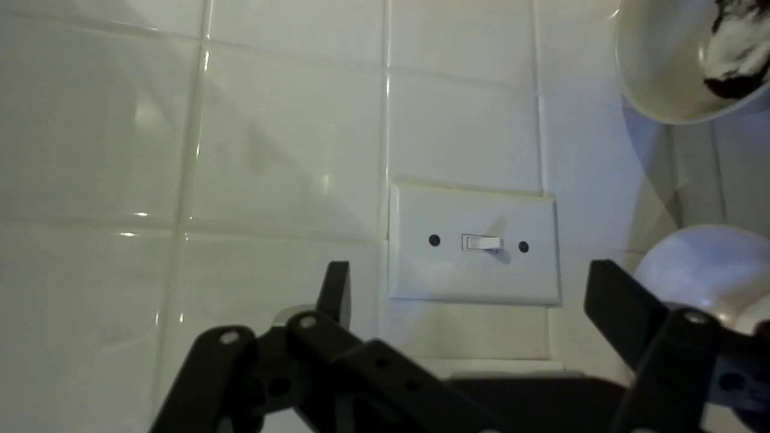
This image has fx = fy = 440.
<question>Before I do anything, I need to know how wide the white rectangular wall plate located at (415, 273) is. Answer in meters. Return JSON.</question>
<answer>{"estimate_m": 0.069}</answer>
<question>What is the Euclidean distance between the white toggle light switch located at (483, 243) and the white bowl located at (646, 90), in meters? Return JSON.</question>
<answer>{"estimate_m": 0.154}</answer>
